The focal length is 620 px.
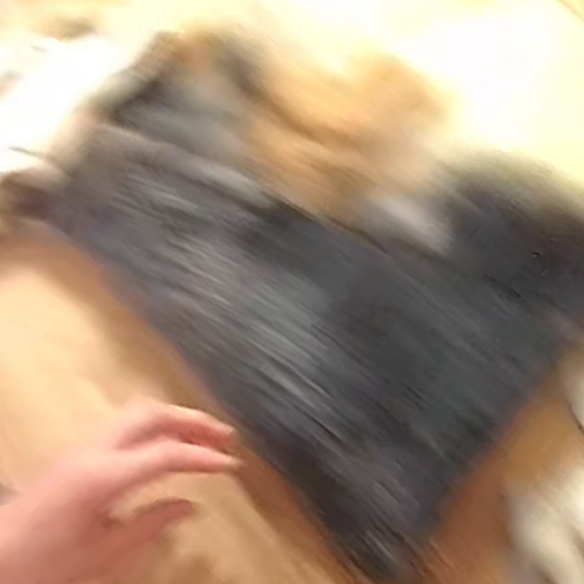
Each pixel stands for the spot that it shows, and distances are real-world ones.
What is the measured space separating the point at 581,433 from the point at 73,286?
1.403 ft

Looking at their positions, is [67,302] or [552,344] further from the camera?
[67,302]

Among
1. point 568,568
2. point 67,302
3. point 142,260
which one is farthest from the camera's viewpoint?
point 67,302

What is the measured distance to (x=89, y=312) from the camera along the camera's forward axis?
1.763 ft

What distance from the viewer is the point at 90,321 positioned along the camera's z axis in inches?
21.19

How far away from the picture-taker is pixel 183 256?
0.479 meters

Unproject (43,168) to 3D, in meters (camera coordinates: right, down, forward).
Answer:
(-0.197, -0.098, 0.511)

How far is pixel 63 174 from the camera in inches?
20.29

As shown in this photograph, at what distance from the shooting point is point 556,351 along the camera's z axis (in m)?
0.445

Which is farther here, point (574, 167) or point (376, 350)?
point (574, 167)

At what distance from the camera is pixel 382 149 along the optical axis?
1.648ft

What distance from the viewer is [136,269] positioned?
19.16 inches

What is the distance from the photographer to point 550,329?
43.8cm

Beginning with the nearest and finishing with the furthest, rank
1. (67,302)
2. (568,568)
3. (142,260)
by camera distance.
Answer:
1. (568,568)
2. (142,260)
3. (67,302)

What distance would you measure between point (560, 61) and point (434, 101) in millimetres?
153

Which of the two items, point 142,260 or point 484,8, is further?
point 484,8

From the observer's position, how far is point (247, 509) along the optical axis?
449 millimetres

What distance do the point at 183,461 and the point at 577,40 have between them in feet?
1.692

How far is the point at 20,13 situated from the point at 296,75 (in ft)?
0.920

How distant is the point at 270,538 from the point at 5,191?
0.340 meters

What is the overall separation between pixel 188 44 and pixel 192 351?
242mm

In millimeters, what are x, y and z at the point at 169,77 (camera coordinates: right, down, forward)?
(-96, -170, 502)

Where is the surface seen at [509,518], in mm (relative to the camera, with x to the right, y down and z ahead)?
(162, 169, 447)
